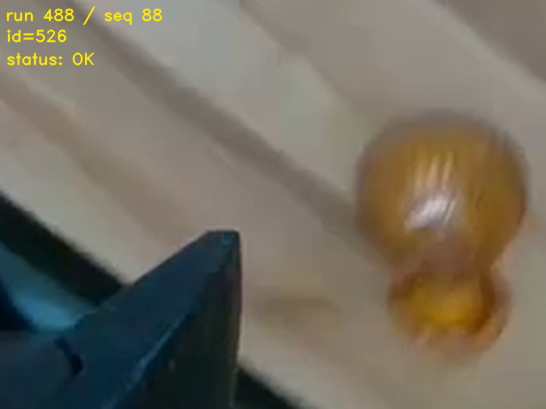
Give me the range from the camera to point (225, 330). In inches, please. around 3.8 inches
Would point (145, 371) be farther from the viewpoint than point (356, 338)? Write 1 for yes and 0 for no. 0
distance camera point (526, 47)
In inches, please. around 12.3 inches
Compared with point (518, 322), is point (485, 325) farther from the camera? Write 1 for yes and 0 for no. 0
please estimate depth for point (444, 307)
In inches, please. around 10.4 inches
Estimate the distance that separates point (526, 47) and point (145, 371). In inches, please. around 10.8 inches
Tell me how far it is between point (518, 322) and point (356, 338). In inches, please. around 2.8 inches
